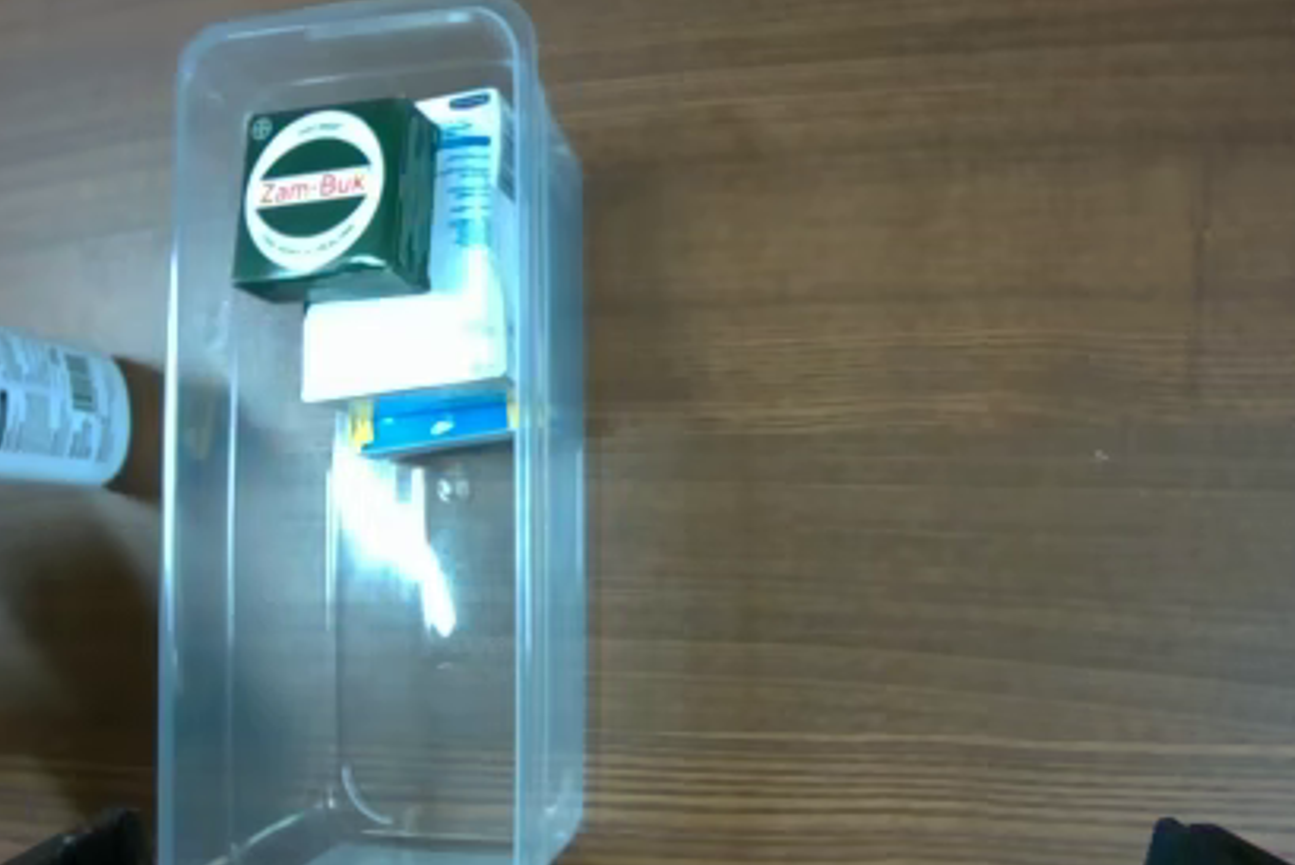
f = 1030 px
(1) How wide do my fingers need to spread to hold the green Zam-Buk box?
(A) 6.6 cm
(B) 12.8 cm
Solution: (A)
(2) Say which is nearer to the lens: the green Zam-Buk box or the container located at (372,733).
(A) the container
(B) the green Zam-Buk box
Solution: (B)
